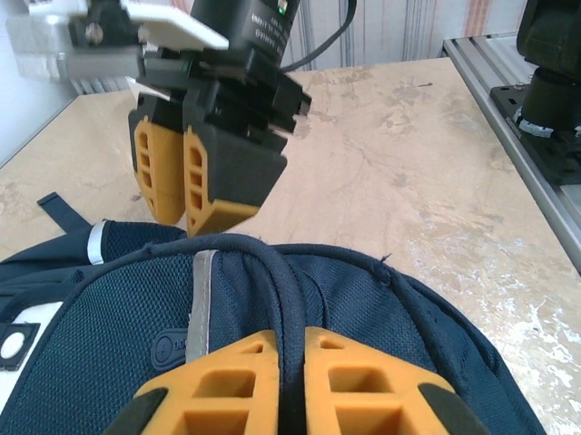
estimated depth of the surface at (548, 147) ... 38.0 cm
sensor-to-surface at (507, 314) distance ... 26.4 cm
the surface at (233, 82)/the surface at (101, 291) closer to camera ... The surface at (101, 291)
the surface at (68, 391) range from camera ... 12.2 cm
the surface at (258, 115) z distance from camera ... 18.2 cm
